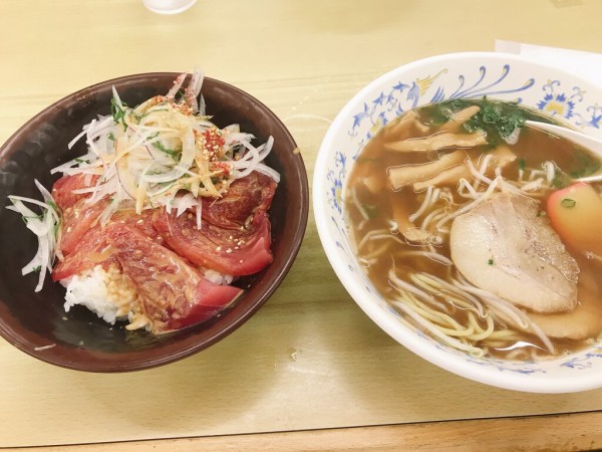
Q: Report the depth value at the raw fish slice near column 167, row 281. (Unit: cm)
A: 38 cm
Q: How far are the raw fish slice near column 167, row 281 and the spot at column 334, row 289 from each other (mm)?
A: 99 mm
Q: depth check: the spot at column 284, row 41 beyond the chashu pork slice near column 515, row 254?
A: yes
